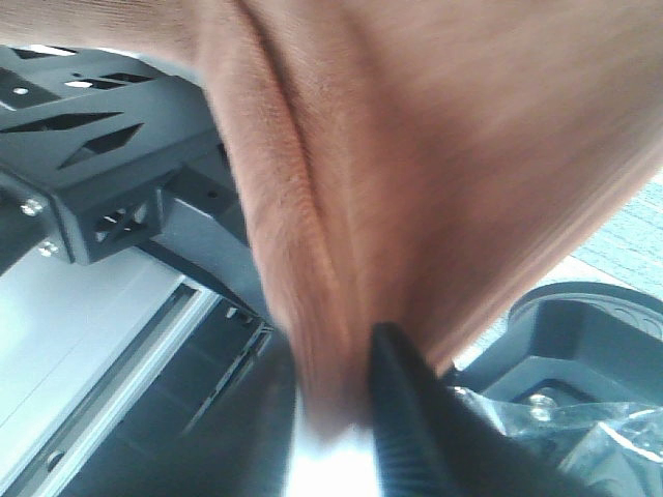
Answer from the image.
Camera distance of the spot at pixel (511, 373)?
7.1 inches
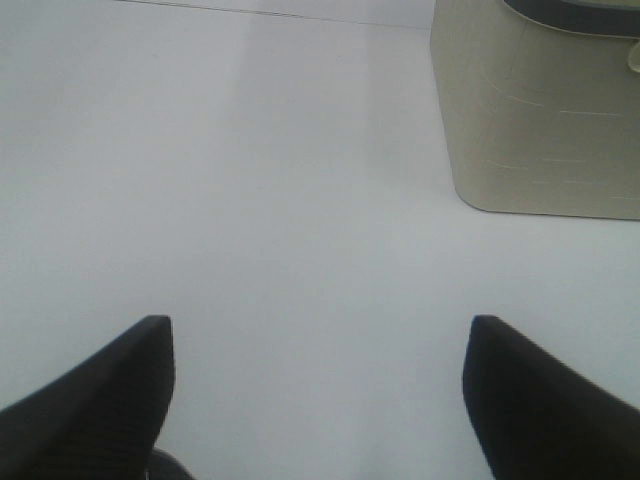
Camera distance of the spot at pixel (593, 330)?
15.4 inches
